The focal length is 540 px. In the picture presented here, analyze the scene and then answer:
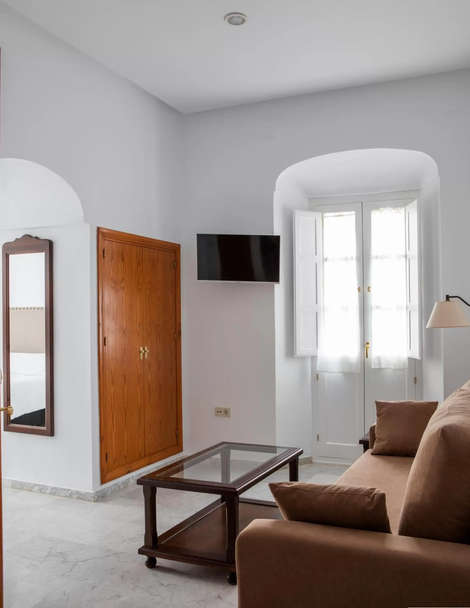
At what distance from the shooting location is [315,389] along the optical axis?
5492 mm

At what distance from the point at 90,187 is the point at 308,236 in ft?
7.08

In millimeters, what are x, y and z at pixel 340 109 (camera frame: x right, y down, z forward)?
(933, -1720, 4828)

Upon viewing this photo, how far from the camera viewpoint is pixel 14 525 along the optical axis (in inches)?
144

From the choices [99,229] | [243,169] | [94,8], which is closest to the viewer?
[94,8]

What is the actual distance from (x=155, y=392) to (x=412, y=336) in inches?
93.5

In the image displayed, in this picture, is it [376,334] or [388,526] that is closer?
[388,526]

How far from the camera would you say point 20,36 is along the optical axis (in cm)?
356

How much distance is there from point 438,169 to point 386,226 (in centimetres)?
85

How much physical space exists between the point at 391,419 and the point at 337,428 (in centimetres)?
185

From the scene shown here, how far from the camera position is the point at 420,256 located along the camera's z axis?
4977mm

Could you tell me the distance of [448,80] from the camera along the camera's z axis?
4.46 meters

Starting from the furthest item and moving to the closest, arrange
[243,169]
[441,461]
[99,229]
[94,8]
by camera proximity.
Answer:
[243,169]
[99,229]
[94,8]
[441,461]

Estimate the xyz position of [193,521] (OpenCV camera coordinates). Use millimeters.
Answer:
(-249, 1296, 3240)

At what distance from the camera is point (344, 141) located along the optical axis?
4.80 m

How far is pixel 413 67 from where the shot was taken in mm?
4375

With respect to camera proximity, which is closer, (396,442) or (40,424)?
(396,442)

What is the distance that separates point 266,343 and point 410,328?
132cm

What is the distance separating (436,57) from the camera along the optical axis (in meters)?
4.20

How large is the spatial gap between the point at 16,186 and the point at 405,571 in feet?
12.1

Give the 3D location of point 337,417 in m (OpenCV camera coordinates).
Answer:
(1.01, 1.12, 5.38)

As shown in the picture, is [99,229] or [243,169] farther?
[243,169]

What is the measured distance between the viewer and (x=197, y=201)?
5371mm
